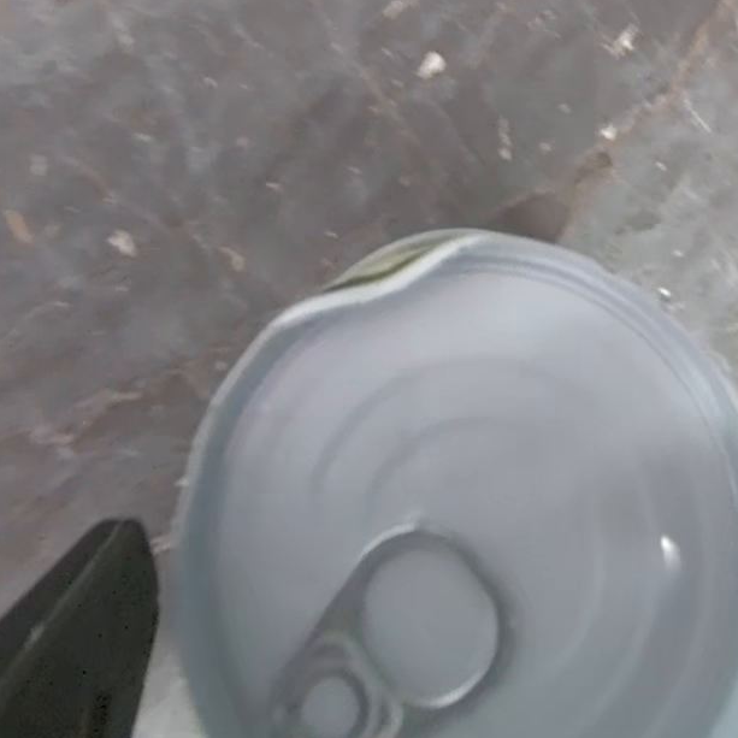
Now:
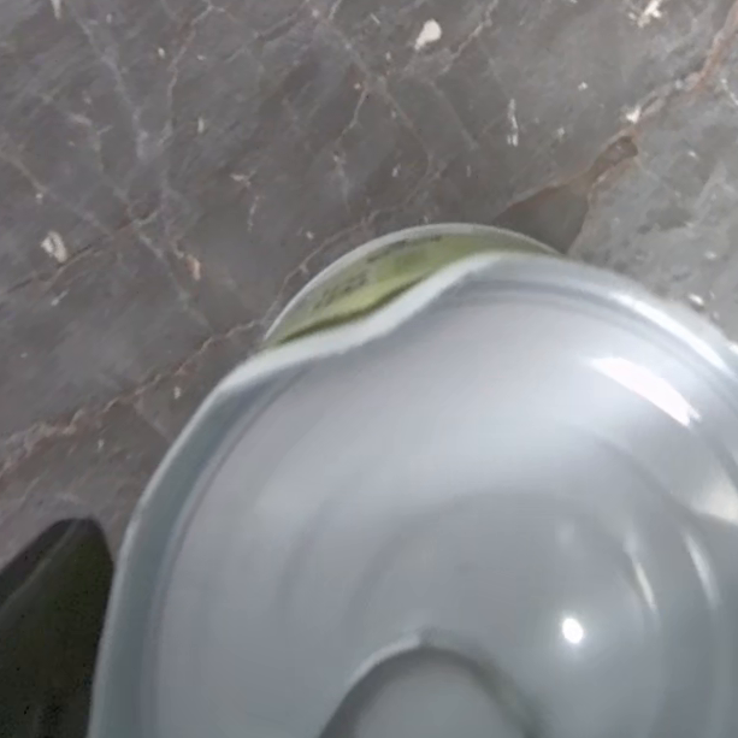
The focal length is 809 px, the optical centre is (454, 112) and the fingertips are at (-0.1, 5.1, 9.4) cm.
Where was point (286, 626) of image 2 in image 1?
[316, 509]
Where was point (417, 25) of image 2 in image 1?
[422, 57]
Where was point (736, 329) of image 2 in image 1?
[699, 318]
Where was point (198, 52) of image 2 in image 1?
[240, 81]
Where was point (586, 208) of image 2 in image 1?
[568, 212]
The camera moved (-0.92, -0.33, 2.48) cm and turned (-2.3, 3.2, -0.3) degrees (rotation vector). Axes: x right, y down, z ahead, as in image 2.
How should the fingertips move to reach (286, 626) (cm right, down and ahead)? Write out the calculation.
In image 1: (316, 509)
Lens distortion: small
Corrected for the turn = (316, 509) rotated by (2.3, -3.2, 0.3) degrees = (270, 473)
Shift in y = 473 - 626 = -153 px
Pixels from centre = 473 - 112 = 361 px
Depth = (focal length · move down - pixels from centre · move ahead) / shift = (809 · (-0.33) - 361 · 2.48) / (-153) = (-266.97 - 895.28) / (-153) = -1162.25 / (-153) = 7.6 cm
Right of the camera ≈ -1.6 cm
Down from the camera ≈ 4.5 cm
Offset = (right, down, depth) - fingertips = (-1.6, 4.5, 7.6) - (-0.1, 5.1, 9.4) = (-1.5, -0.6, -1.8) cm
Between the fingers? maybe
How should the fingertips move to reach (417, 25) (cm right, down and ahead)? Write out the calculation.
In image 1: (422, 57)
Lens distortion: small
Corrected for the turn = (422, 57) rotated by (2.3, -3.2, 0.3) degrees = (377, 24)
Shift in x = 377 - 417 = -40 px
Pixels from centre = 377 - 454 = -77 px
Depth = (focal length · move right - pixels from centre · move ahead) / shift = (809 · (-0.92) - (-77) · 2.48) / (-40) = (-744.28 - (-190.96)) / (-40) = -553.32 / (-40) = 13.8 cm
Right of the camera = (x - centre x) · depth / focal length = (417 - 454) · 13.8 / 809 = -0.6 cm
Down from the camera = (y - centre y) · depth / focal length = (25 - 112) · 13.8 / 809 = -1.5 cm
Offset = (right, down, depth) - fingertips = (-0.6, -1.5, 13.8) - (-0.1, 5.1, 9.4) = (-0.5, -6.6, 4.4) cm
Between the fingers? no
